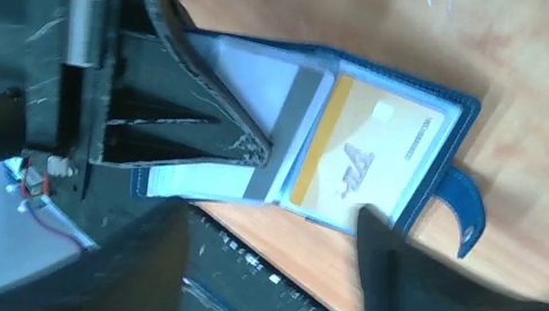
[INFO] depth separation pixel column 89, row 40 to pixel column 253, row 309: 22 cm
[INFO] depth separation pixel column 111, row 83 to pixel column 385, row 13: 7 cm
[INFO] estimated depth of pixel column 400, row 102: 23 cm
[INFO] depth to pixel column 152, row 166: 22 cm
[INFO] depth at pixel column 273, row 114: 23 cm
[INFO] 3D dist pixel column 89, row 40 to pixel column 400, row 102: 14 cm
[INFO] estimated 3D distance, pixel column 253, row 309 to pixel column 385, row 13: 25 cm
